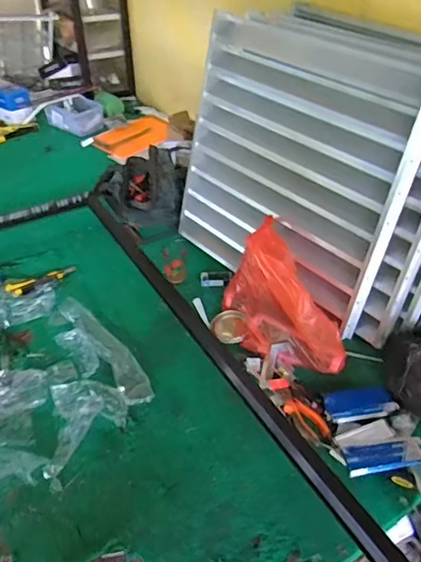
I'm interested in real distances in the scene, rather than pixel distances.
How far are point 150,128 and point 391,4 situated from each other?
1243 mm

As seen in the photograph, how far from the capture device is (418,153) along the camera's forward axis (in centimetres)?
88.3

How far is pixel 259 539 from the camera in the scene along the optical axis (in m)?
0.777

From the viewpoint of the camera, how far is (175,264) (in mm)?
1221

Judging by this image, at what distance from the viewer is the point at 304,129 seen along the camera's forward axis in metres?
1.087

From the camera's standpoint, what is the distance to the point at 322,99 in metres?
1.036

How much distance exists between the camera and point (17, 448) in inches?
34.76

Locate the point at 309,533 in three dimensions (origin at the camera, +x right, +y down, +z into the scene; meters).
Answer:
(0.164, 0.416, 0.785)

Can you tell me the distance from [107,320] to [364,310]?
0.624 meters

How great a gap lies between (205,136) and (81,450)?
2.741ft

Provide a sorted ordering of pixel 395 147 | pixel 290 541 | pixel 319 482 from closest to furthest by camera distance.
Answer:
pixel 319 482, pixel 290 541, pixel 395 147

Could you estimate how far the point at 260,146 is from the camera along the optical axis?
118.6 centimetres

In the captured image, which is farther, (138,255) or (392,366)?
(138,255)

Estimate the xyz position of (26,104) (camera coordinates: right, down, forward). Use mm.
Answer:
(-748, -720, 1991)

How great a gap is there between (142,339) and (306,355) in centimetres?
38.4

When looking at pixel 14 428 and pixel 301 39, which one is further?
pixel 301 39

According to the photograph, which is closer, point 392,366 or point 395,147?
point 395,147

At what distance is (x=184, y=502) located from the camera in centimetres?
83.7

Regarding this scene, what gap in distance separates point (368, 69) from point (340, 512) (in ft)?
2.594

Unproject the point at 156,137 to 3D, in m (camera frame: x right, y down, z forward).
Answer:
(-0.230, -0.613, 2.059)

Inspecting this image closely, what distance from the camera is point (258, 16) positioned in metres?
1.139

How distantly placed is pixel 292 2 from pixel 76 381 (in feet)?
3.618

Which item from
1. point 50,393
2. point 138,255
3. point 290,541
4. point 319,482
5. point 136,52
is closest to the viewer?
point 319,482
